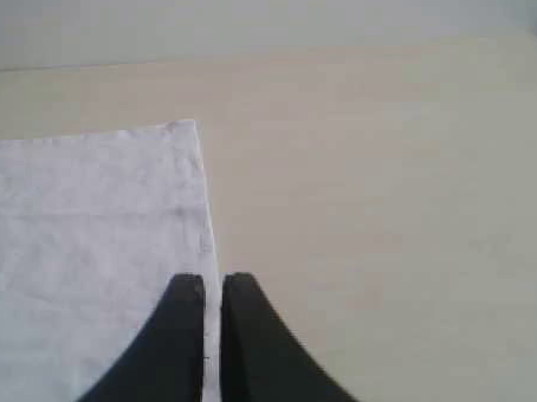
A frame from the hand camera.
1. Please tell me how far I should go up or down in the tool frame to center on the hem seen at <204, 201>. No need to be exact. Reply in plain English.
The TCP, moving up or down in the tool frame to center on the hem seen at <204, 201>, needs to go 4 inches down.
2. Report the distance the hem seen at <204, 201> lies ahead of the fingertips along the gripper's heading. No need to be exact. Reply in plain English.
The axial distance from the jaws to the hem seen at <204, 201> is 12 inches.
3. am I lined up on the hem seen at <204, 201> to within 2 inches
No.
